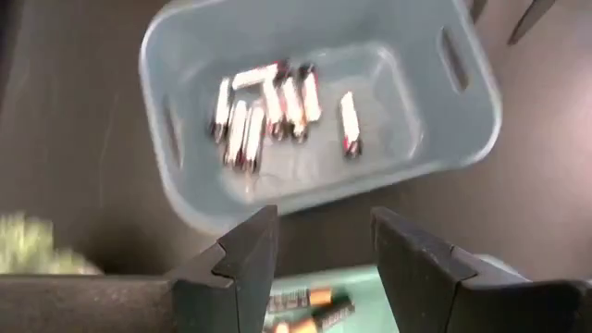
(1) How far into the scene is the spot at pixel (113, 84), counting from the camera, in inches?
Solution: 9.7 in.
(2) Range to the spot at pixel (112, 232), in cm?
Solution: 22.7 cm.
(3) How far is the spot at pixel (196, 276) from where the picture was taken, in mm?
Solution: 58 mm.
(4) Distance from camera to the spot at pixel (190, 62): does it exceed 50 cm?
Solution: No.
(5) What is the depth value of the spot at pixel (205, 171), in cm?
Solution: 22.6 cm.
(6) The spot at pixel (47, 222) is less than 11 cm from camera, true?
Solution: No.
